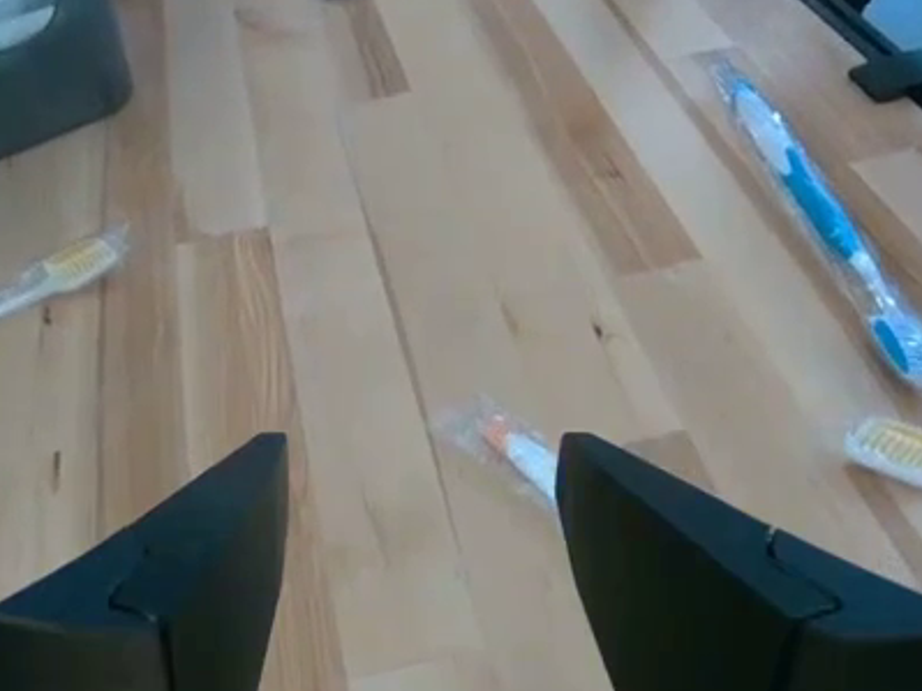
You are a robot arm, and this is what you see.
If we want the white-and-orange toothbrush @ (88,259) and the plastic-wrapped toothbrush @ (909,347) less likely to touch, which way should the white-and-orange toothbrush @ (88,259) be nudged sideways in the picture, left or right? Left.
From the camera's view, which side of the white-and-orange toothbrush @ (88,259) faces away from the plastic-wrapped toothbrush @ (909,347), right or left, so a sideways reach there won't hit the plastic-wrapped toothbrush @ (909,347)? Left.
